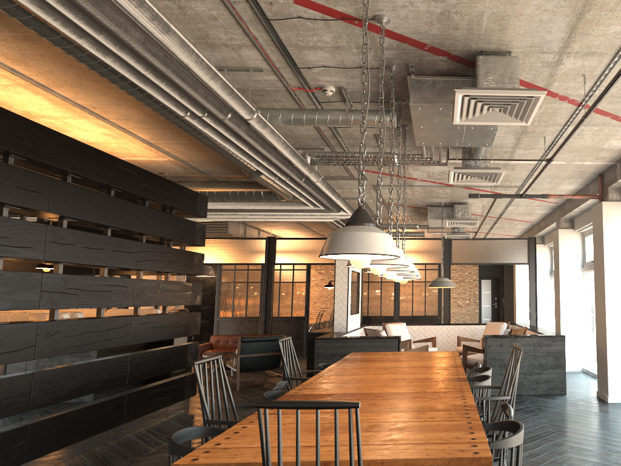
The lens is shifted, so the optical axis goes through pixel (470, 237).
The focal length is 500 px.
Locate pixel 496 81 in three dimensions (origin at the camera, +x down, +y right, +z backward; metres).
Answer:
(-1.09, 0.18, -3.51)

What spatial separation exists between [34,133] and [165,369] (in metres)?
2.99

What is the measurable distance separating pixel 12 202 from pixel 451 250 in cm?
835

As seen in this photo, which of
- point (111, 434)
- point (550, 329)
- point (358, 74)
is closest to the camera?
point (358, 74)

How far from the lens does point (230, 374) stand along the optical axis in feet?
30.4

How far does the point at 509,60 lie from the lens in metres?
3.53

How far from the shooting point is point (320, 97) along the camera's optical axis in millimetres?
4380

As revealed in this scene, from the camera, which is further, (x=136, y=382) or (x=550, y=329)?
(x=550, y=329)

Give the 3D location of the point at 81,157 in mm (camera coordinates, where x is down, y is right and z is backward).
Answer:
(-706, -3411, -4422)

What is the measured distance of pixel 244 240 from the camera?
37.0 ft

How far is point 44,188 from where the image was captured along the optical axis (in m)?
4.01

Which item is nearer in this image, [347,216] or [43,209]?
[43,209]

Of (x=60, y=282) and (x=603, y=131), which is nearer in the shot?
(x=60, y=282)

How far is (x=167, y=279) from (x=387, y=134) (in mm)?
3262

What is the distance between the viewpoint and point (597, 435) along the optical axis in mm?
5019

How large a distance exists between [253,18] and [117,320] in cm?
351

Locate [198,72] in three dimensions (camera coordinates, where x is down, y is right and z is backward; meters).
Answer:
(-0.98, -1.61, -2.98)

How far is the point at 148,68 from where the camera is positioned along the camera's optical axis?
3.02 m

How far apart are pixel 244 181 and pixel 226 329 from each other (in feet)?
19.8

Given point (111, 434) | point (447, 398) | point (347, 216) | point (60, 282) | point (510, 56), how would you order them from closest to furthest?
point (447, 398)
point (510, 56)
point (60, 282)
point (111, 434)
point (347, 216)

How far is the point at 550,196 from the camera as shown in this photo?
7018 millimetres

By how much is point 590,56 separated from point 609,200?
11.7 ft

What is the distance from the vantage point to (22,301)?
380 centimetres
